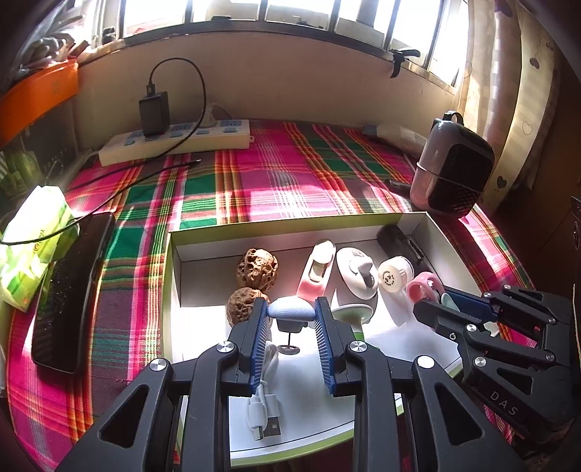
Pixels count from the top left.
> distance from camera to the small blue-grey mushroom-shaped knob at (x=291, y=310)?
Around 4 inches
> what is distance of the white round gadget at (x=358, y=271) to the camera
Around 6 inches
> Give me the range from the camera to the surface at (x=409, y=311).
Around 6 inches
